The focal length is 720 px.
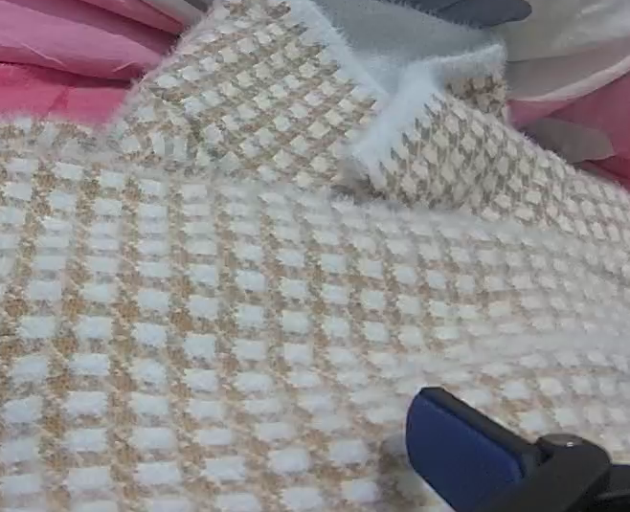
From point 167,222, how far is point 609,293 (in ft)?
0.599

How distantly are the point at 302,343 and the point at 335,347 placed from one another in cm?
1.0

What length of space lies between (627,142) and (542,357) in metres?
0.270

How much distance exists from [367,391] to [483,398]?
0.033 m

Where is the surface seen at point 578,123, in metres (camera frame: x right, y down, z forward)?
(0.161, -0.076, 0.405)

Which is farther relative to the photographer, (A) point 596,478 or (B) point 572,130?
(B) point 572,130

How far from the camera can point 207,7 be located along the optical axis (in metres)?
0.327

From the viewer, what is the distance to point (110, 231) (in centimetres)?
19.1

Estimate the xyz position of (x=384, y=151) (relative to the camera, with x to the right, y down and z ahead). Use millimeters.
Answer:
(28, -40, 278)

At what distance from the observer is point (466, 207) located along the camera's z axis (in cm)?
31.8

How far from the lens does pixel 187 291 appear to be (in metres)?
0.184

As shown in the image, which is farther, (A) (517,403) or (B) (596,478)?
(A) (517,403)

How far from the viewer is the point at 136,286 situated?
0.584 ft

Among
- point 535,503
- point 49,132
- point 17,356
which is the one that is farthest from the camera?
point 49,132

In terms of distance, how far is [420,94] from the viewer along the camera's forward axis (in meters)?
0.305

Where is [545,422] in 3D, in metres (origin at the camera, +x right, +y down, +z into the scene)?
(0.063, 0.044, 0.181)

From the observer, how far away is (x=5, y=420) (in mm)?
140

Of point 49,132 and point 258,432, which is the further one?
point 49,132

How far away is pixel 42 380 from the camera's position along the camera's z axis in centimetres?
14.9

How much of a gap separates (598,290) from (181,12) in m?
0.225

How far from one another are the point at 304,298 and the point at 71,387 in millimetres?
74

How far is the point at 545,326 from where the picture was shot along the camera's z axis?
0.235m

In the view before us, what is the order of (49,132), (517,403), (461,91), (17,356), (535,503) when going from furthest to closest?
(461,91) > (49,132) > (517,403) > (17,356) > (535,503)
